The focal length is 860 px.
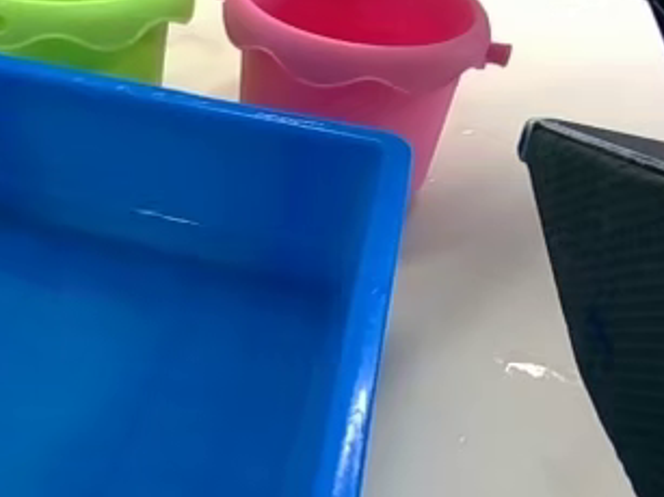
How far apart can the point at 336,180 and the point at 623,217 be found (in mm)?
220

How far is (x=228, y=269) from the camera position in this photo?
0.328 metres

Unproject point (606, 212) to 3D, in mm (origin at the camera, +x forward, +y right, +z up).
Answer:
(87, 26, 4)

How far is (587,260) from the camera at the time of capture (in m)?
0.092

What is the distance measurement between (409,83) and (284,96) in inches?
2.04

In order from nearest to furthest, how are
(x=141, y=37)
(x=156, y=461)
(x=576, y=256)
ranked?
(x=576, y=256) < (x=156, y=461) < (x=141, y=37)

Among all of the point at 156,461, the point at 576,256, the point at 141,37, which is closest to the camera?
the point at 576,256

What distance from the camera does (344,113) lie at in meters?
0.342

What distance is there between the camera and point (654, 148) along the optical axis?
0.087 metres

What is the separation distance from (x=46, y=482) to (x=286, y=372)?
89 millimetres

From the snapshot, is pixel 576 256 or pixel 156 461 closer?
pixel 576 256

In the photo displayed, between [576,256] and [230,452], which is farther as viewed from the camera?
[230,452]

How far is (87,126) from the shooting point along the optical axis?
1.014 feet

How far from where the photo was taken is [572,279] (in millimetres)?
95

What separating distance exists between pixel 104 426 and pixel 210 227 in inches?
3.57

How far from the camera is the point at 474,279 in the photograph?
37.0 centimetres

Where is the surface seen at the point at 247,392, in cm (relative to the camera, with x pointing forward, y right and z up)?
(28.4, -2.9, -4.7)

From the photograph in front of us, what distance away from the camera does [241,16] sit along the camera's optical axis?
0.352 metres

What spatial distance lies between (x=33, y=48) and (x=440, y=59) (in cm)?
15.9

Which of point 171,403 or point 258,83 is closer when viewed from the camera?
point 171,403

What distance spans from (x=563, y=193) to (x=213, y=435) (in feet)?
0.632

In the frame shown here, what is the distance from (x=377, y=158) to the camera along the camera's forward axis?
0.293m

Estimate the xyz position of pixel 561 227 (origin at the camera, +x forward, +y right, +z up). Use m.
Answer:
(0.097, 0.024, 0.002)
